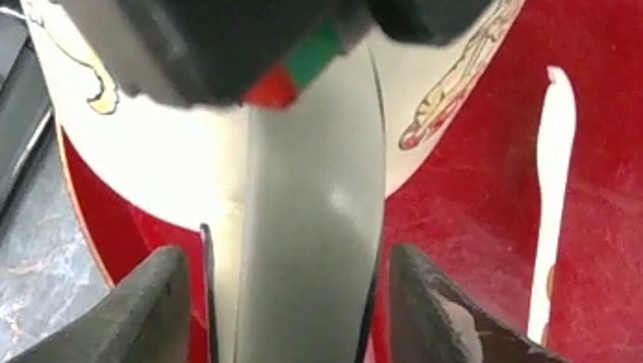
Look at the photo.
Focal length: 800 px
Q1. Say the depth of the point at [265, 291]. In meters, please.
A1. 0.109

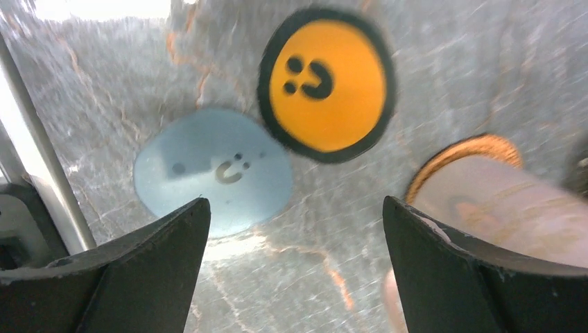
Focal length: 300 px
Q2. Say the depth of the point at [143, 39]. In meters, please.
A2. 0.138

